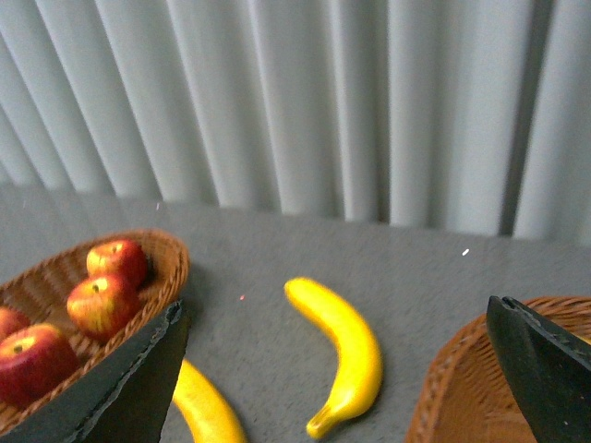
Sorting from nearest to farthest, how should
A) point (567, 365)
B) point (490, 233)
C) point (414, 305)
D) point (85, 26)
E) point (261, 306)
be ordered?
point (567, 365)
point (414, 305)
point (261, 306)
point (490, 233)
point (85, 26)

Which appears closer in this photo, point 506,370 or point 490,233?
point 506,370

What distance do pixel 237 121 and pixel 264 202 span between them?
164 mm

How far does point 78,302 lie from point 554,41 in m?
0.592

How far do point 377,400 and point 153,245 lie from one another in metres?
0.361

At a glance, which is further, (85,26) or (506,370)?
(85,26)

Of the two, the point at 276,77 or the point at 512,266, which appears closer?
the point at 512,266

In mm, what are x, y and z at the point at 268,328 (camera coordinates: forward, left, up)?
(430, 32, -119)

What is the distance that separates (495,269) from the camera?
1.536 feet

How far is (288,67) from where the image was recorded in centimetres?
54.2

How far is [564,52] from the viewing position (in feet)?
1.285

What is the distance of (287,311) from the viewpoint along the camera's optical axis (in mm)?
449

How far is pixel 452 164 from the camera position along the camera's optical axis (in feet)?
1.768

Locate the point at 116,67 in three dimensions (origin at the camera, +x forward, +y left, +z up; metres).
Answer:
(0.665, 0.327, 0.289)

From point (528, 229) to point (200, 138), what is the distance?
1.857 feet

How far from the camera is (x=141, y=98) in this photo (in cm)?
66.0

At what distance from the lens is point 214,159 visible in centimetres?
68.1

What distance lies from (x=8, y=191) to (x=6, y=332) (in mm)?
878

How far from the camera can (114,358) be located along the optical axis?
0.076m

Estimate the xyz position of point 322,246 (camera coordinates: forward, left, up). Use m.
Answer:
(0.573, -0.042, -0.033)

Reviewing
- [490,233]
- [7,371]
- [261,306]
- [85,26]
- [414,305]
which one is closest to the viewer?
[7,371]

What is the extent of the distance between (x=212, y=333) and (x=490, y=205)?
0.413 m

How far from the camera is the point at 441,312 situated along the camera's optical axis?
1.347ft
